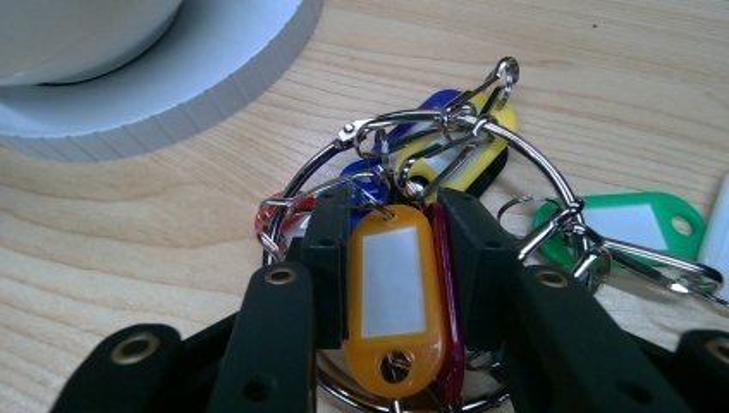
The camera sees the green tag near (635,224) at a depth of 4.3 inches.
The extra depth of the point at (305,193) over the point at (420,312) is 1.6 inches.
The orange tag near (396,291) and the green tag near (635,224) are 3.1 inches apart.
